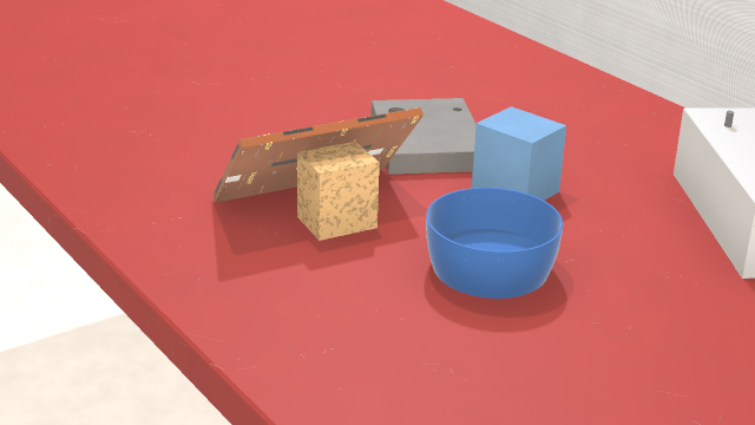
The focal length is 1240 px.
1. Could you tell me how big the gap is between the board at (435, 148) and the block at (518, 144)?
1.0 centimetres
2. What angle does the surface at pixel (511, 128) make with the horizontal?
1 degree
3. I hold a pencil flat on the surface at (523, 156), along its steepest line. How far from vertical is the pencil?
0 degrees
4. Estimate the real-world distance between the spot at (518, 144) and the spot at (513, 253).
13.1 centimetres
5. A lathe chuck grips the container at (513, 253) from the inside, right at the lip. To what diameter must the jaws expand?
8.3 centimetres
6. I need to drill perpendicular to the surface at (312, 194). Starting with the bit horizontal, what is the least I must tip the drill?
0 degrees
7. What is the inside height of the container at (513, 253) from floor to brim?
2.8 centimetres
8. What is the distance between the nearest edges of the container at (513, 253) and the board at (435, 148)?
9.9 centimetres
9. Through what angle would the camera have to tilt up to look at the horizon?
28 degrees
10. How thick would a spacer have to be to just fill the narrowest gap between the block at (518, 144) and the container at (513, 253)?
4.3 centimetres
